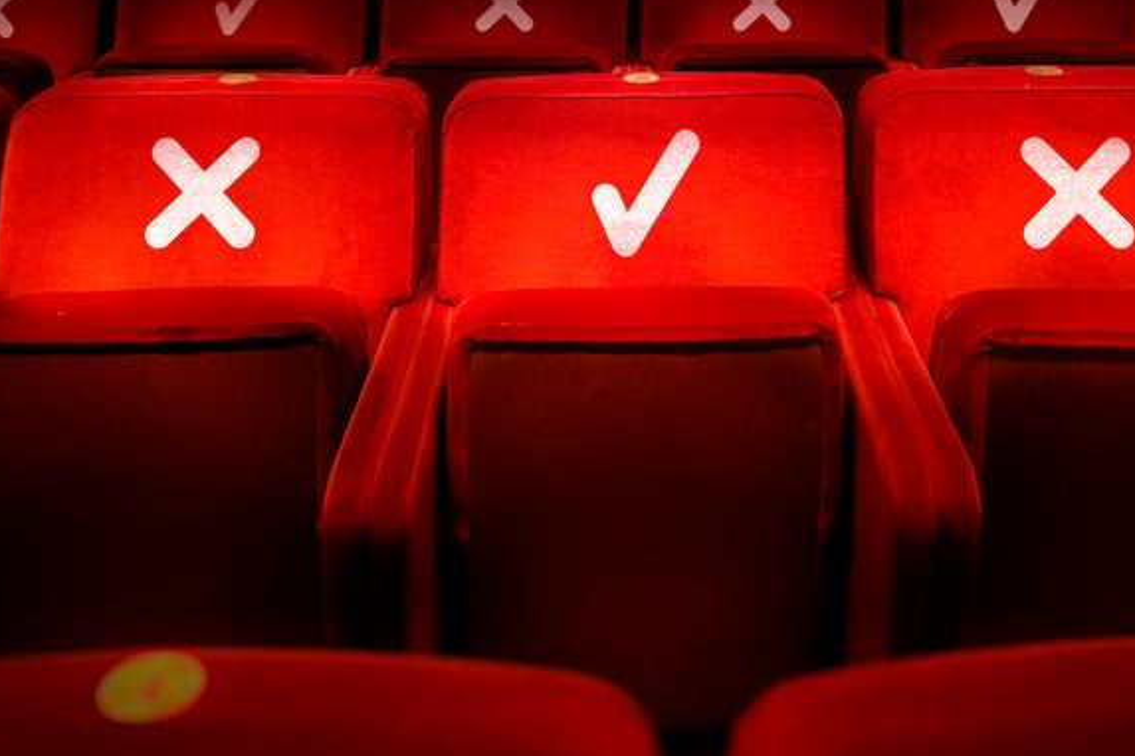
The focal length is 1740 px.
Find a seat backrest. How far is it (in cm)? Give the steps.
Pixel: (216, 187)
Endpoints: (2, 190), (426, 183)
Apparent span = √((426 − 2)² + (190 − 183)²) = 424 px
True span ≈ 55.7 cm
Distance from the camera = focal length × true span / apparent span = 1740 × 55.7 / 424 = 228.6 cm
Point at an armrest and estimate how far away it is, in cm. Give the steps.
Pixel: (904, 493)
Endpoints: (856, 276), (920, 648)
Apparent span = √((920 − 856)² + (648 − 276)²) = 377 px
True span ≈ 40.2 cm
Distance from the camera = focal length × true span / apparent span = 1740 × 40.2 / 377 = 185.5 cm
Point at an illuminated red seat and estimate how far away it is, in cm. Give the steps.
Pixel: (656, 400)
Endpoints: (567, 80), (733, 709)
Apparent span = √((733 − 567)² + (709 − 80)²) = 651 px
True span ≈ 71.6 cm
Distance from the camera = focal length × true span / apparent span = 1740 × 71.6 / 651 = 191.4 cm
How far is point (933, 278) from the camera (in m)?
2.281
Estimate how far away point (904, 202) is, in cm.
230.0
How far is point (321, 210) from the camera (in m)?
2.294
